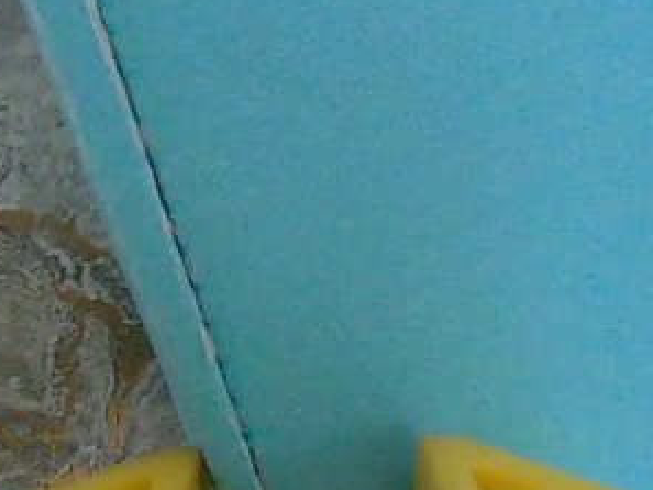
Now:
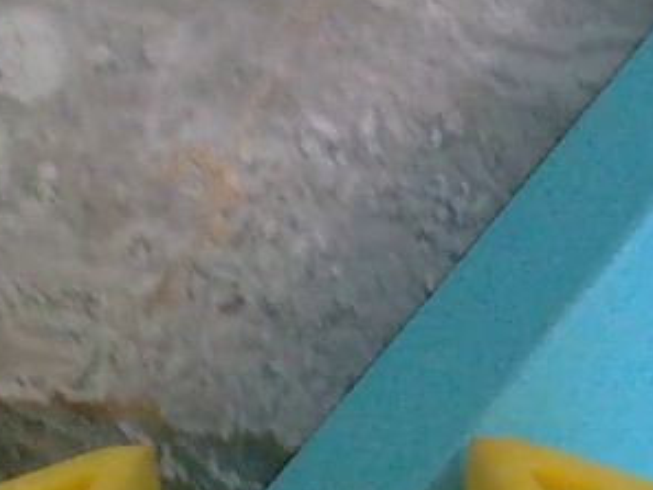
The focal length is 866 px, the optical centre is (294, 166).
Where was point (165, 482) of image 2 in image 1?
[87, 303]
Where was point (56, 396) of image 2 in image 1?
out of view
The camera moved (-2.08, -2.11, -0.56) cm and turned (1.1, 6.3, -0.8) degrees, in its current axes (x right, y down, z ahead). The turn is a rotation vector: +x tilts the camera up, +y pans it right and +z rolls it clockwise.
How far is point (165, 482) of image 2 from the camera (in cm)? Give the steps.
Match in image 1: (87, 303)
Lens distortion: small
With the camera's turn undone = (87, 303) rotated by (-1.1, -6.3, 0.8) degrees = (-20, 321)
Disparity in x = -20 - 165 = -185 px
Pixels from centre = -20 - 294 = -314 px
Depth = (focal length * move right - pixels from centre * move ahead) / disparity = (866 * (-2.08) - (-314) * (-0.56)) / (-185) = (-1801.28 - 175.84) / (-185) = -1977.12 / (-185) = 10.7 cm
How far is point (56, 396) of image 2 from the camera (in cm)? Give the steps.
Match in image 1: out of view, so can't triangulate
Estimated depth ~ 9.9 cm
